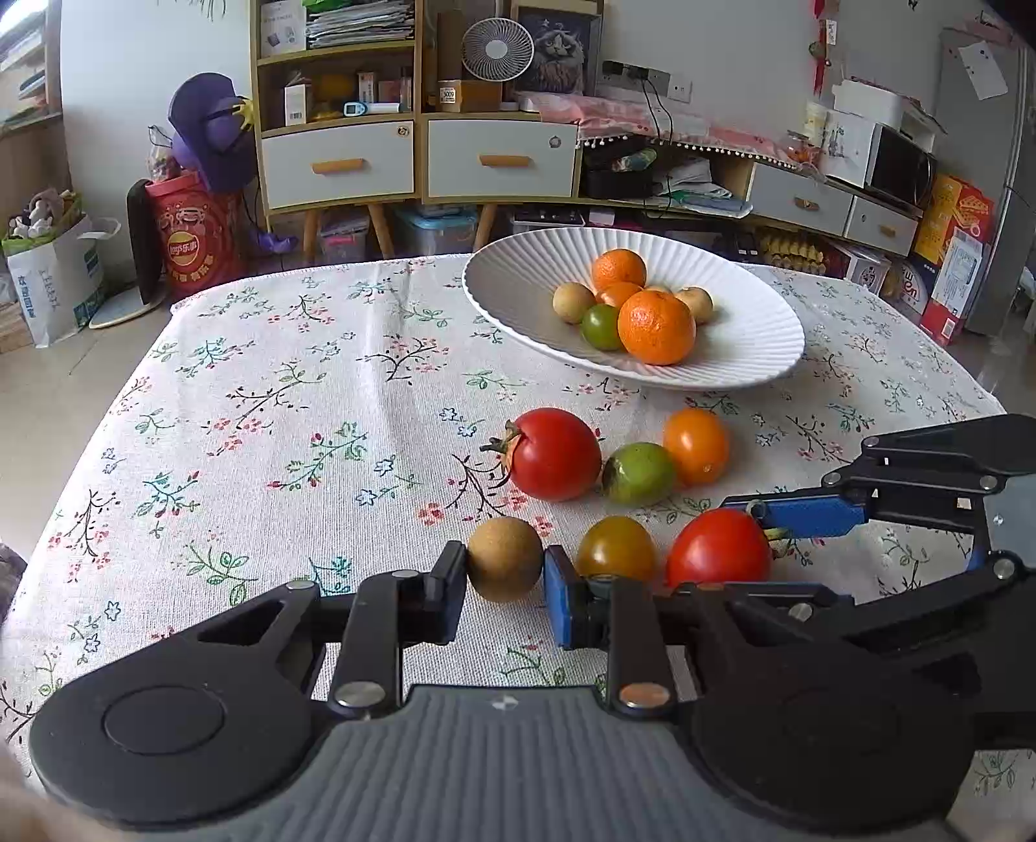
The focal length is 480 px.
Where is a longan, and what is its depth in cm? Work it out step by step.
Position in the image: (506, 559)
Edge pixels: (502, 517), (508, 602)
Apparent size = √((508 − 502)² + (602 − 517)²) = 85 px
Actual size ≈ 2.8 cm
Depth = focal length × actual size ÷ apparent size = 480 × 2.8 ÷ 85 = 15.8 cm
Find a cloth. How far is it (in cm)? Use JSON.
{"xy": [195, 493], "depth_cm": 19.1}
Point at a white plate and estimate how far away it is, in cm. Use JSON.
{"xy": [518, 285], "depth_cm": 29.5}
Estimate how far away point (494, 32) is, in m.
0.859
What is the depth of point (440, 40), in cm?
85.9
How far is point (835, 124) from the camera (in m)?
1.097
